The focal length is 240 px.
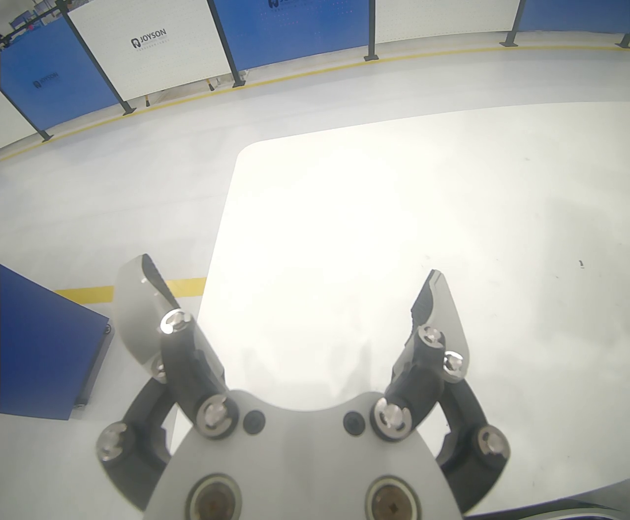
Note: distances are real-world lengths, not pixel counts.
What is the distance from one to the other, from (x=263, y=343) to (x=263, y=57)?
3.26 m

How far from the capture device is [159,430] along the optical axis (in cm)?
7.4

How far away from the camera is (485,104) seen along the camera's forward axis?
1.71m

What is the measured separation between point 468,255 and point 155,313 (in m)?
0.34

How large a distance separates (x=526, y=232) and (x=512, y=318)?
136 millimetres

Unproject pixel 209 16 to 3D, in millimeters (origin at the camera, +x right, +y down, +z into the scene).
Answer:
(-922, -2334, 2086)

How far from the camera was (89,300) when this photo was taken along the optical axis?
1.28 metres

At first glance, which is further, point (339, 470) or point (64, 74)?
point (64, 74)

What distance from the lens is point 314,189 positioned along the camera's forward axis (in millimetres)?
433

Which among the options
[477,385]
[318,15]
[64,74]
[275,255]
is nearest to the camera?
[477,385]

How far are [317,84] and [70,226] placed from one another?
2.60 m

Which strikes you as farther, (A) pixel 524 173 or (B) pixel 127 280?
(A) pixel 524 173

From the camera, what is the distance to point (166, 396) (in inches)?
3.20

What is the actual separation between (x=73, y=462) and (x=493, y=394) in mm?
1449

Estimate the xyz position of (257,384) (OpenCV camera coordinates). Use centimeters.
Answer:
(-5.3, 13.7, 25.6)

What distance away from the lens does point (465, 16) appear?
2137 mm

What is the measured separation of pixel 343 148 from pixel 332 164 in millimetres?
58

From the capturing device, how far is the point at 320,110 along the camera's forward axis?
6.782 feet

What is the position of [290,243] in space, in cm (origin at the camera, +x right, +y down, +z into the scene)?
(-2.3, -2.5, 36.5)

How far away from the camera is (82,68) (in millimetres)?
2439

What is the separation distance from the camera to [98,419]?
907 mm

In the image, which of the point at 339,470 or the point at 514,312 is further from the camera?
the point at 514,312

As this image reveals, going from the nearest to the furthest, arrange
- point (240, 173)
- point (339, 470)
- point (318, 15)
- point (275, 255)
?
point (339, 470)
point (275, 255)
point (240, 173)
point (318, 15)
